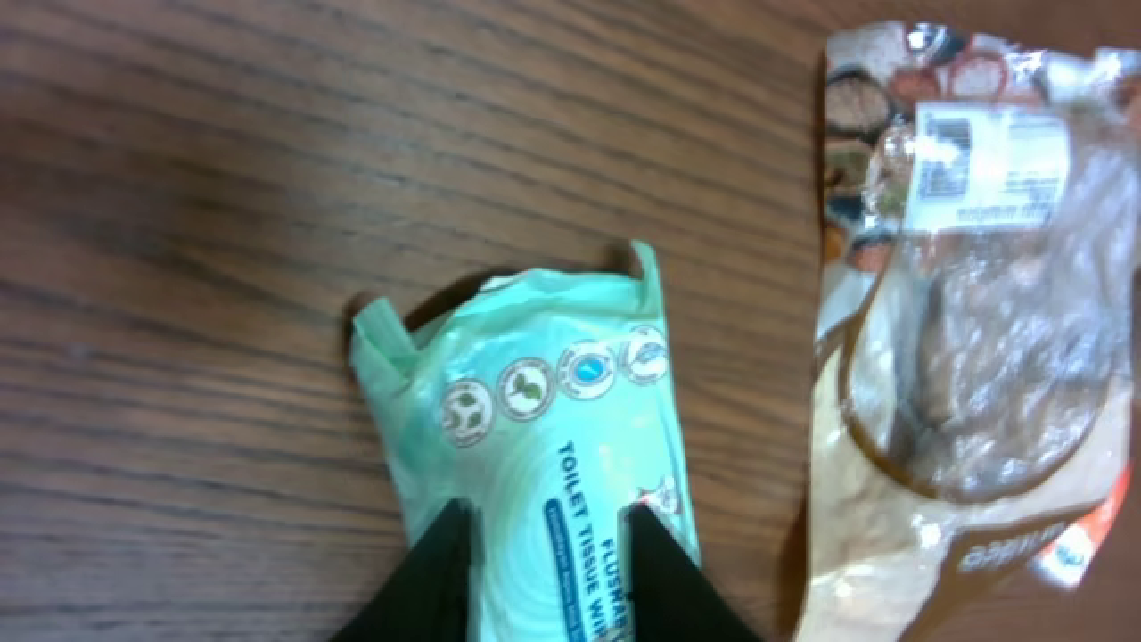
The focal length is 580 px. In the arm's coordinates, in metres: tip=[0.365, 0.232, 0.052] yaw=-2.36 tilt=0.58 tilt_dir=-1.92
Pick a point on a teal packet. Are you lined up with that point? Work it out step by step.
Teal packet: at (521, 393)
Spot straight below the gripper: (518, 487)
Error right in the image ~ 0.005 m
Error up in the image ~ 0.016 m
Image right, in the arm's axes = (cos(yaw), sin(yaw)) = (cos(-2.36), sin(-2.36)) = (-0.710, -0.704)
Image up, in the arm's axes = (-sin(yaw), cos(yaw)) = (0.704, -0.710)
Move = error right * image right + error up * image up = 0.005 * (-0.710, -0.704) + 0.016 * (0.704, -0.710) = (0.008, -0.015) m
Goal = tip + move = (0.365, 0.232) + (0.008, -0.015) = (0.373, 0.217) m
Length of the move = sqrt(0.008**2 + (-0.015)**2) = 0.017 m
Lined up (within 0.02 m)? 0.017 < 0.02, so yes
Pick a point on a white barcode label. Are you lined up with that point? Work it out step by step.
White barcode label: at (992, 148)
Spot straight below the gripper: (518, 487)
Error right in the image ~ 0.170 m
Error up in the image ~ 0.072 m
Image right, in the arm's axes = (cos(yaw), sin(yaw)) = (cos(-2.36), sin(-2.36)) = (-0.710, -0.704)
Image up, in the arm's axes = (-sin(yaw), cos(yaw)) = (0.704, -0.710)
Move = error right * image right + error up * image up = 0.170 * (-0.710, -0.704) + 0.072 * (0.704, -0.710) = (-0.070, -0.171) m
Goal = tip + move = (0.365, 0.232) + (-0.070, -0.171) = (0.295, 0.061) m
Length of the move = sqrt((-0.070)**2 + (-0.171)**2) = 0.185 m
Lined up (within 0.02 m)? 0.185 >= 0.02, so no
